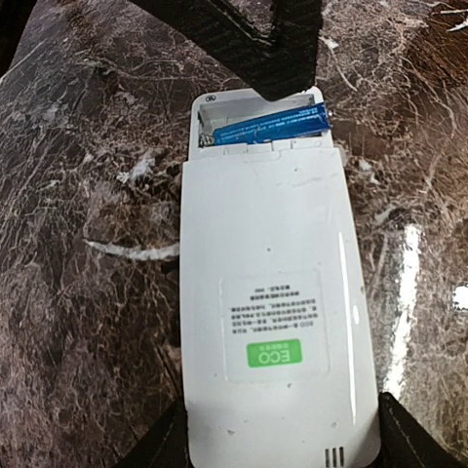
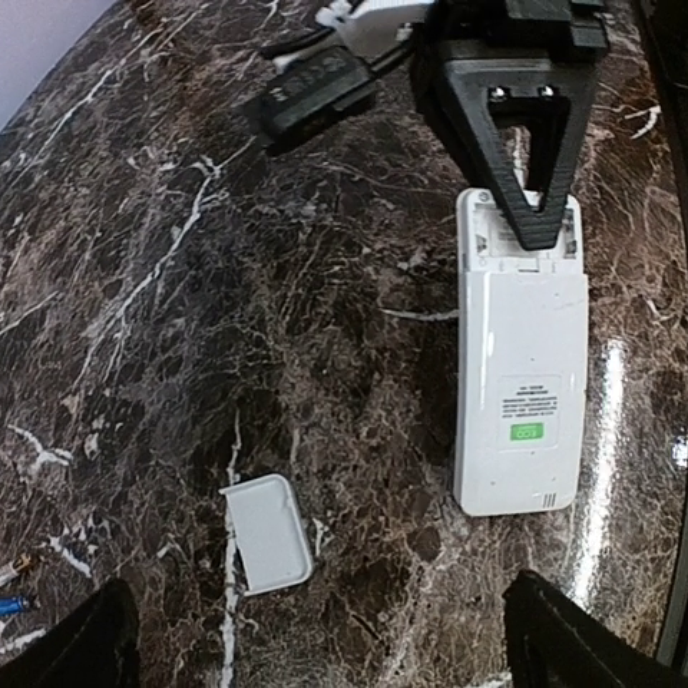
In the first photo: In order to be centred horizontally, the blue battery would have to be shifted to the left.
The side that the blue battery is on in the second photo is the left.
